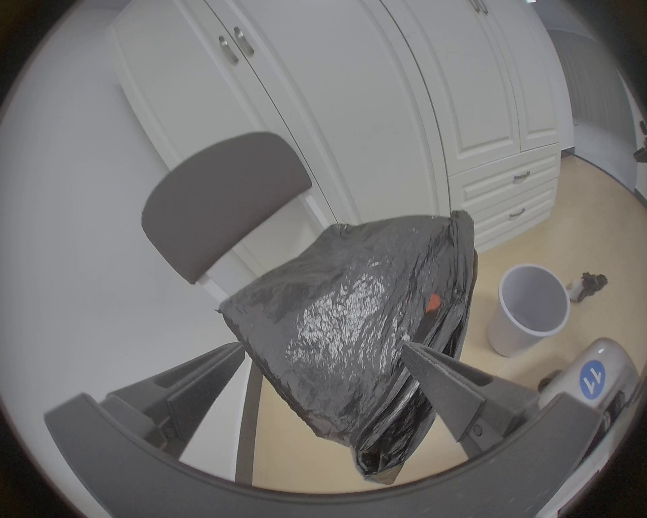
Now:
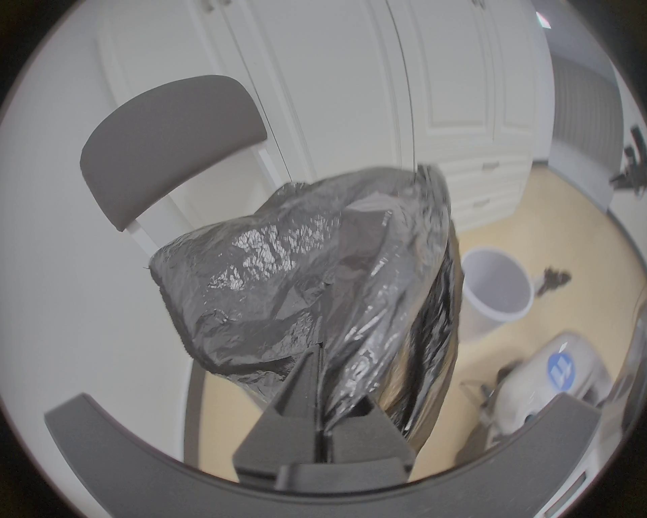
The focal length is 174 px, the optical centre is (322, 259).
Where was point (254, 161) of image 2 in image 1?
[301, 206]
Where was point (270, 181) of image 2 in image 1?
[317, 223]
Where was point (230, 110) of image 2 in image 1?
[276, 164]
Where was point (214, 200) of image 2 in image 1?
[265, 241]
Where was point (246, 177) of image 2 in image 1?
[294, 220]
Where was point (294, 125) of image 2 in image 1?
[333, 169]
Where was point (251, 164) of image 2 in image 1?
[298, 209]
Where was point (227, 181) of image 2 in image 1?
[276, 224]
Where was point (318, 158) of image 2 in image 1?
[358, 197]
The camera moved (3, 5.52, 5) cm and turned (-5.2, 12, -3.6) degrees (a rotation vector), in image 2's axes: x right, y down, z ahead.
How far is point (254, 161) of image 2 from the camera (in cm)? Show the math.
Same point in image 1: (301, 206)
Lens distortion: too large to triangulate
Depth ≈ 42.3 cm
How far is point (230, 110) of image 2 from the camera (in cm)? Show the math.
Same point in image 1: (276, 164)
Lens distortion: too large to triangulate
Depth ≈ 27.8 cm
